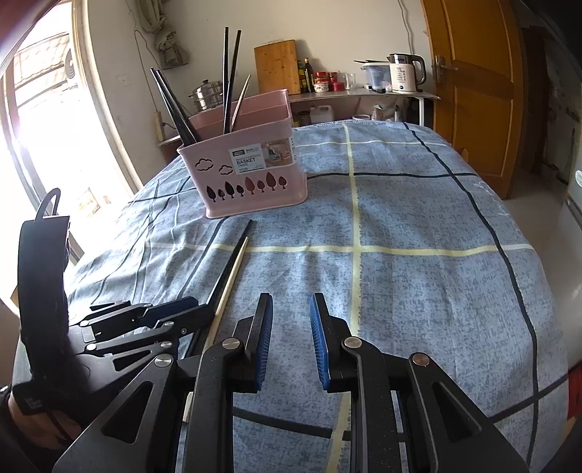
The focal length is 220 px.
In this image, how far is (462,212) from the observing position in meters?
0.205

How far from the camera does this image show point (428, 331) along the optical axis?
0.132m

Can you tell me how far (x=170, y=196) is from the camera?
1.311 feet

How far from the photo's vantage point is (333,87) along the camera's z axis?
3.996ft

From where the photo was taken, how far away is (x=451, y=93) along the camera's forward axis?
82.3 centimetres

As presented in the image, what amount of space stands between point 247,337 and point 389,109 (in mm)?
1602

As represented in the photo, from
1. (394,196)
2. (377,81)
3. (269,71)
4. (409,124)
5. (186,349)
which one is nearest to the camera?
(186,349)

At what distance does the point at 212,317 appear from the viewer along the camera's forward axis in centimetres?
17.8

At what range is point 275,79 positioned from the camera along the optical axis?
1272 millimetres

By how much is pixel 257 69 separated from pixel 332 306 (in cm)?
172.2

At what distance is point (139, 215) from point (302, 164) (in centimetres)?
33.4

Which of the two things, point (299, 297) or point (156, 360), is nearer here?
point (156, 360)

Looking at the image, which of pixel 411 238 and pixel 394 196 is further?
pixel 394 196

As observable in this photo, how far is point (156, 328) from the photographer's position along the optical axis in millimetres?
129

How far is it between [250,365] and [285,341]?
0.092 metres

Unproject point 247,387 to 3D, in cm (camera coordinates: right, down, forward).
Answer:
(-1.4, 4.7, 6.2)

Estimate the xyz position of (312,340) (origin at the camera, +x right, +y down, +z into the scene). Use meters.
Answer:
(0.016, 0.069, 0.151)
